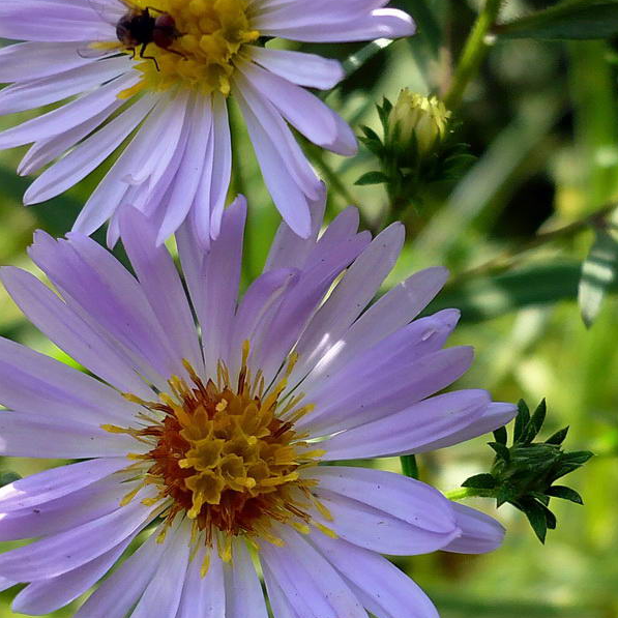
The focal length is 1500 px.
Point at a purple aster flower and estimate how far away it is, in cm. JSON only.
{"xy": [219, 460], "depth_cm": 8.9}
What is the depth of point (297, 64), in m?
0.079
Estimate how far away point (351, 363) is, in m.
0.084
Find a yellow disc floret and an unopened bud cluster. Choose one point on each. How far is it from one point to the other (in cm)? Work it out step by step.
Yellow disc floret: at (228, 457), depth ~ 8.9 cm
Unopened bud cluster: at (414, 147), depth ~ 8.3 cm
Gap in the image plane ~ 2.0 cm
Depth gap = 8.9 - 8.3 = 0.6 cm
Straight-line distance = sqrt(gap in the image plane**2 + depth gap**2) = sqrt(2.0**2 + 0.6**2) = 2.1 cm
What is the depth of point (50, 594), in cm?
7.9
